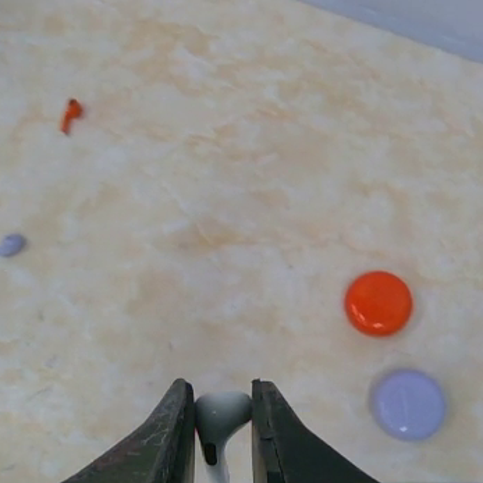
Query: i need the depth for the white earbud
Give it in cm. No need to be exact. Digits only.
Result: 14
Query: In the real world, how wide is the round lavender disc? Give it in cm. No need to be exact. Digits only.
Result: 5
